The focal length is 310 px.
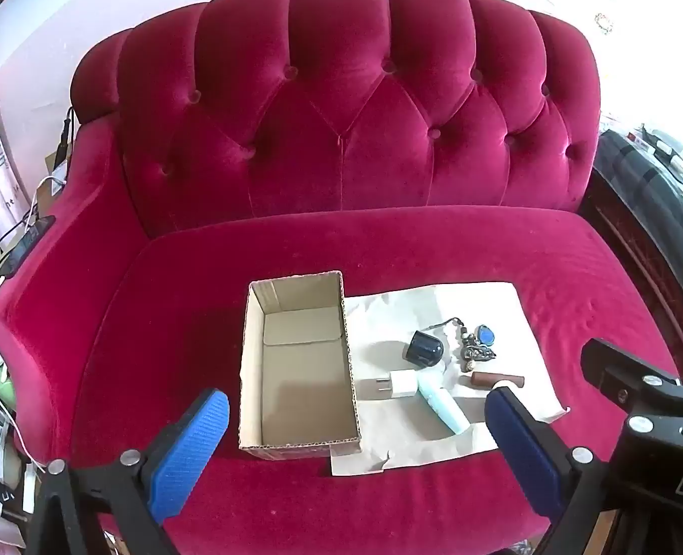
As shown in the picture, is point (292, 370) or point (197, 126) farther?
point (197, 126)

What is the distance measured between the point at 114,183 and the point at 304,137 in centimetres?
40.0

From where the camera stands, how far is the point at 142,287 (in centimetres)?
48.0

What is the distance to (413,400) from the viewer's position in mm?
335

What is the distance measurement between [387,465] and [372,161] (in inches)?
19.55

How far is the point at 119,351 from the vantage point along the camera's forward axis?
0.388m

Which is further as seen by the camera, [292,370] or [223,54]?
[223,54]

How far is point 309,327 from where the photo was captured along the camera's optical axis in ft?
1.316

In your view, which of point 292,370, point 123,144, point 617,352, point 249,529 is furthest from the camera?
point 123,144

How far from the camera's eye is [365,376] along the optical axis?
1.185 feet

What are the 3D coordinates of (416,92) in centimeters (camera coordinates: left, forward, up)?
(-13.2, 48.4, 34.5)

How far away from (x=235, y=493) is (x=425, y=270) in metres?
0.408

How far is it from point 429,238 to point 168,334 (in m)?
0.457

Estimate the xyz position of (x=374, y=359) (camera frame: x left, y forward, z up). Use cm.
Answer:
(-4.1, 37.6, -10.2)

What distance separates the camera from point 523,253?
493 mm

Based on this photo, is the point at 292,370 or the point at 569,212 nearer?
the point at 292,370

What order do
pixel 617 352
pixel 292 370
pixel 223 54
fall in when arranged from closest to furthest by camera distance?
pixel 617 352, pixel 292 370, pixel 223 54

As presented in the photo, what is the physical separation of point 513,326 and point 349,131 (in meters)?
0.425

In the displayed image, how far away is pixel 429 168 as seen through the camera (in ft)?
1.858

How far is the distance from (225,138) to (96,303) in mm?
383

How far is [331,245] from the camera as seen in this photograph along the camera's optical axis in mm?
520

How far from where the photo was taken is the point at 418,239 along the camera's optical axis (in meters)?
0.521

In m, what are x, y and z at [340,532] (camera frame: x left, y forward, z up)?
(0.004, 0.238, -0.260)
